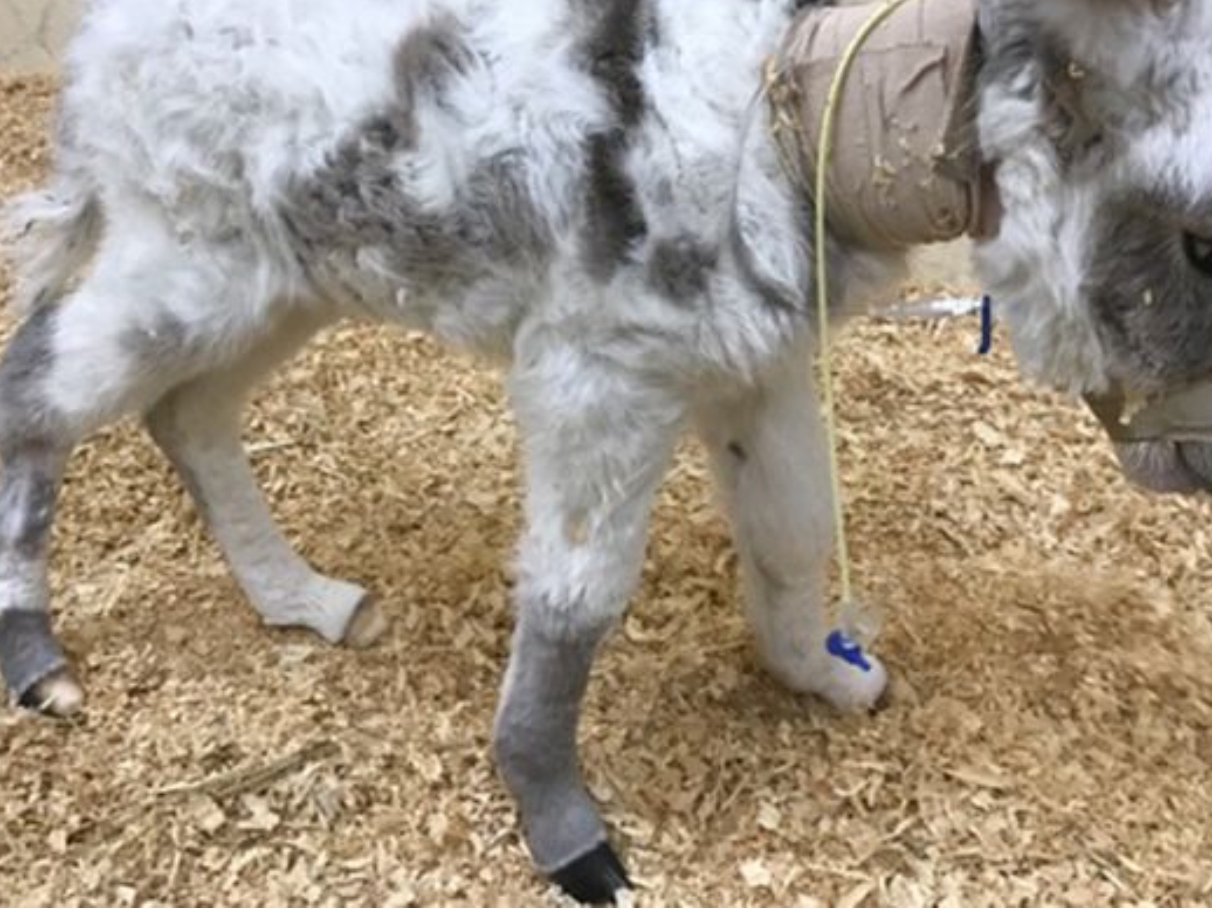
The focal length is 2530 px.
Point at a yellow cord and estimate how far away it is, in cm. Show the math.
Pixel: (827, 286)
Edges: (845, 628), (887, 1)
Apparent size = sqrt((887 - 845)^2 + (628 - 1)^2) = 628 px
Real size ≈ 35.0 cm
Distance from the camera = focal length * real size / apparent size = 2530 * 35.0 / 628 = 141.0 cm
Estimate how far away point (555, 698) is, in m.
1.615
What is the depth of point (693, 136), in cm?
144.0
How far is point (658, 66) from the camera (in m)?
1.457
